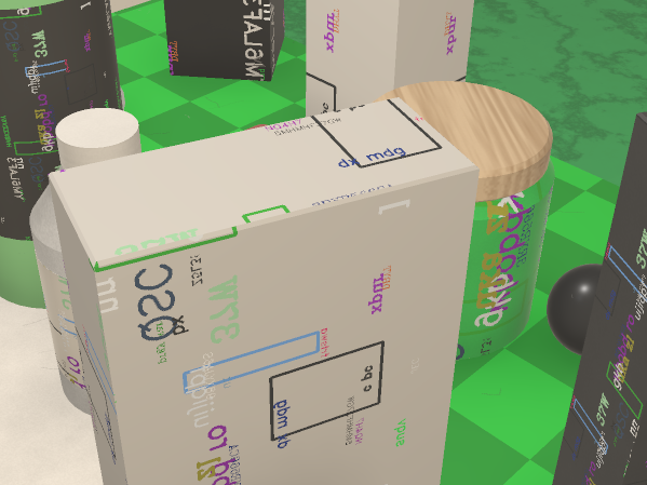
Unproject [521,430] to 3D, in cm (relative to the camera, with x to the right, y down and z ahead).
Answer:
(8.4, 8.0, 41.9)

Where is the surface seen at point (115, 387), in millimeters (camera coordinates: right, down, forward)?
(-46, 32, 220)

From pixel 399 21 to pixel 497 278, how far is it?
0.582 feet

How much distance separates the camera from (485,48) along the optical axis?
2.851 meters

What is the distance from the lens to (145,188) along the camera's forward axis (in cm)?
22.3

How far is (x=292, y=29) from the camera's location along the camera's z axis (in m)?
2.927

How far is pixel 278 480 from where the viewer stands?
26.3 cm

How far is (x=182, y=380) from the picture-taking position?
8.97 inches

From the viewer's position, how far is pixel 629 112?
8.371ft

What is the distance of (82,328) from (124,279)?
0.043 meters

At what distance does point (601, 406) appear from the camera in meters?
0.317

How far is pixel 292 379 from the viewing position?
24.4cm

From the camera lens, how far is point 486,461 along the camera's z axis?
0.405 metres

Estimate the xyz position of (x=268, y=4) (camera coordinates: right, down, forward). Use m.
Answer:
(-0.035, -0.153, 0.643)

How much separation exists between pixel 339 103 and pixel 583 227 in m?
0.162
